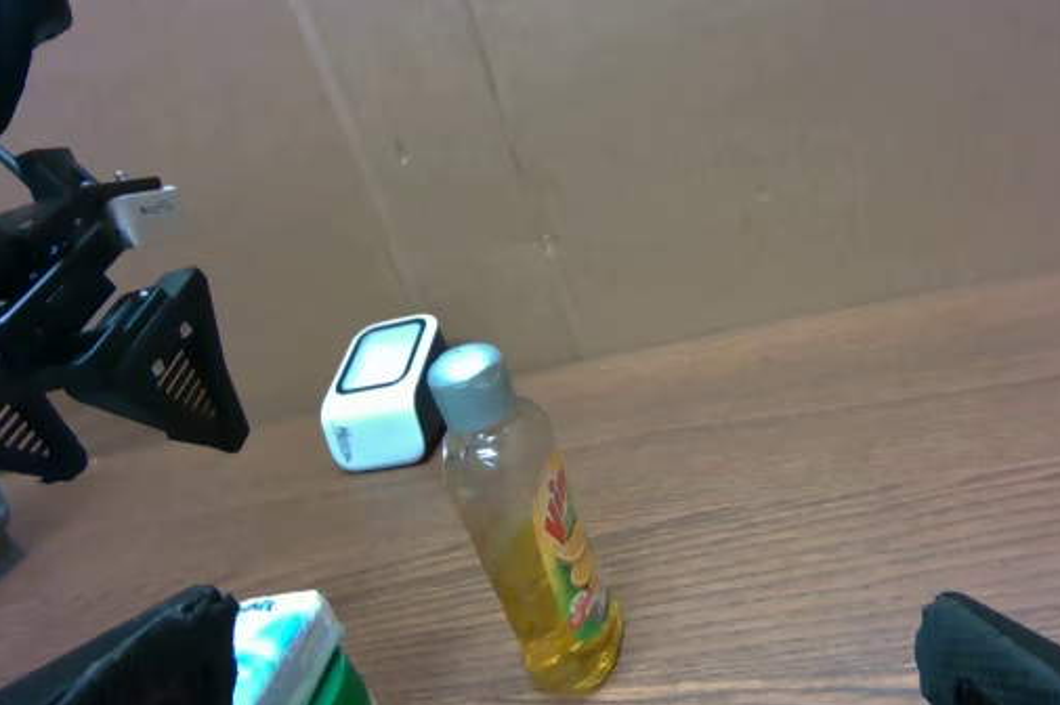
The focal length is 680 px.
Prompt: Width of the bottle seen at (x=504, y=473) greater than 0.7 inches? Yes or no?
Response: yes

